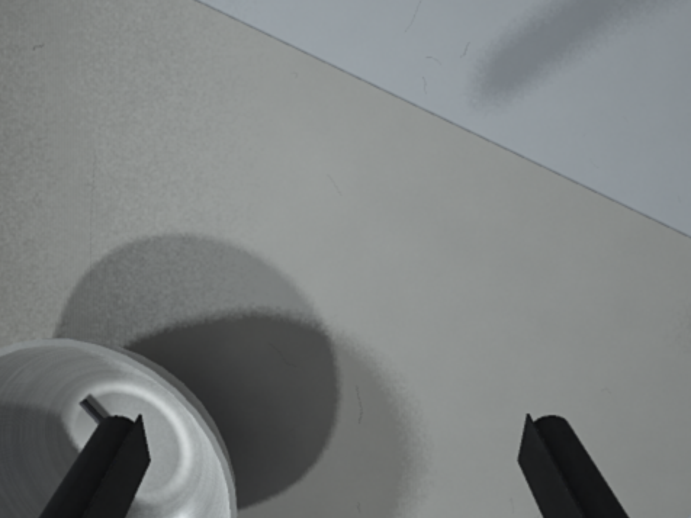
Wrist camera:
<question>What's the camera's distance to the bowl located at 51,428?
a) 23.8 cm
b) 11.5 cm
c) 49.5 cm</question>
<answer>a</answer>
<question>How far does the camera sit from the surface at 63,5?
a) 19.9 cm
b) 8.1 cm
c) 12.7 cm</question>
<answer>a</answer>
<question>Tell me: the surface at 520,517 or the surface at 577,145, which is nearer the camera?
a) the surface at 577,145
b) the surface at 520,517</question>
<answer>a</answer>
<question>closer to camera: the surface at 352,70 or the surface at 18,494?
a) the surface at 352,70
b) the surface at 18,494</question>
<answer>a</answer>
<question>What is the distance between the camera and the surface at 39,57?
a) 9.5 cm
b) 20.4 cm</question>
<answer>b</answer>
